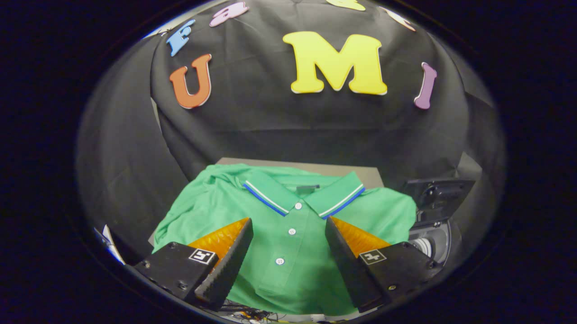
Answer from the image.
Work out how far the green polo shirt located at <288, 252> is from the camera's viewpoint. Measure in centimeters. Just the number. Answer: 12.6
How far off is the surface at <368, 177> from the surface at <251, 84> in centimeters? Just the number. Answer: 53.1
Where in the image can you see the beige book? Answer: Not in this picture.
